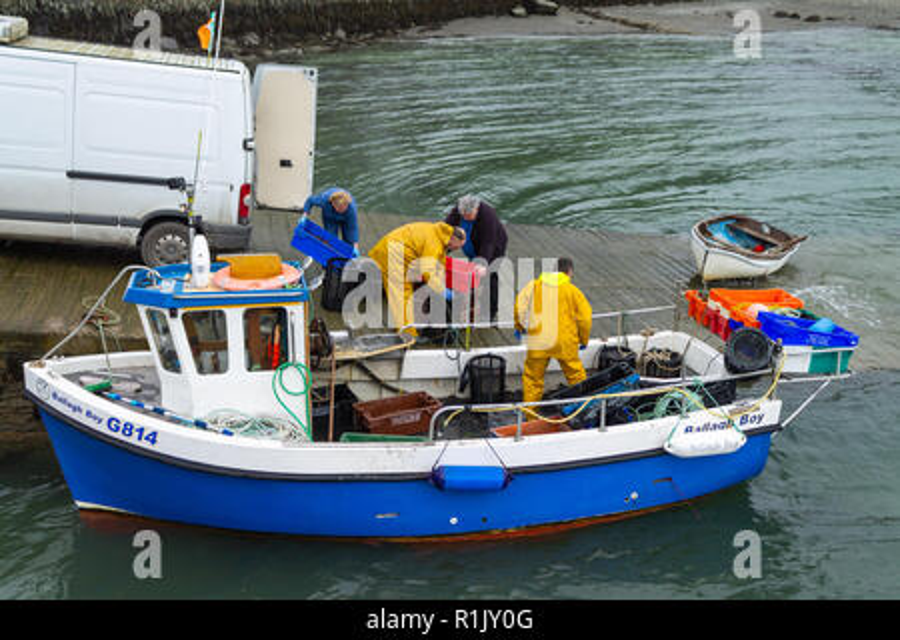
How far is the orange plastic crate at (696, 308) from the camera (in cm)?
1064.8
